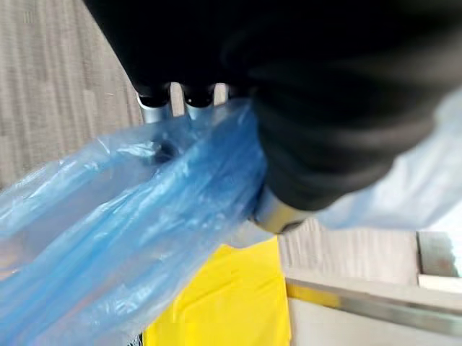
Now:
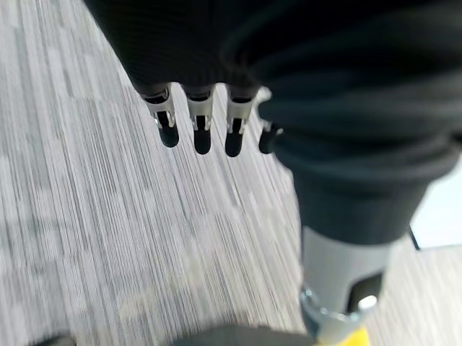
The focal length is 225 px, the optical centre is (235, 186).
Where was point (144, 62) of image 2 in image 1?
on the gripper
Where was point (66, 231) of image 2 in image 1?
out of view
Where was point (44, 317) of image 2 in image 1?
out of view
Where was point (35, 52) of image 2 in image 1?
out of view
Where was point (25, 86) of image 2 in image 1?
out of view
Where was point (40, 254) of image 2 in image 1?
out of view
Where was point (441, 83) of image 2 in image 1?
on the gripper
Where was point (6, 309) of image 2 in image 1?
out of view
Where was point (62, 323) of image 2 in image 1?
out of view
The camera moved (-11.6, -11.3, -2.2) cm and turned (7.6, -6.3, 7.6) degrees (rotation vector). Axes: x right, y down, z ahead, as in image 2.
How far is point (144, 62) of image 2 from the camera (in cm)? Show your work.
Same point in image 1: it moves with the camera, so can't triangulate
Estimated depth ≈ 6.9 cm
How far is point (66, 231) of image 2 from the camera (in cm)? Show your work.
Same point in image 1: out of view, so can't triangulate
Estimated depth ≈ 49.9 cm
